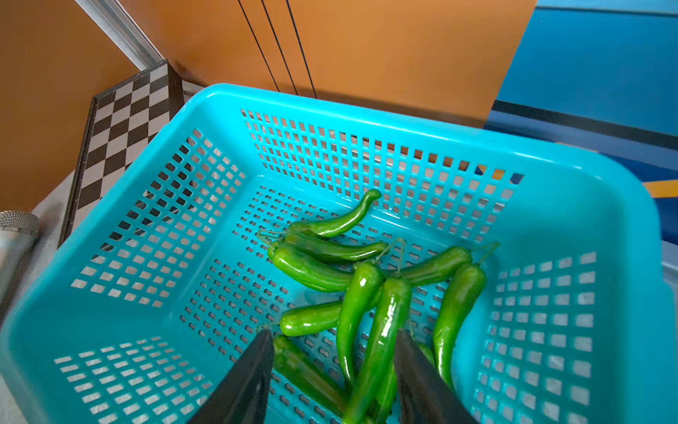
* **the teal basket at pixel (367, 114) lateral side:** right
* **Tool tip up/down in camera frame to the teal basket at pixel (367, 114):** up
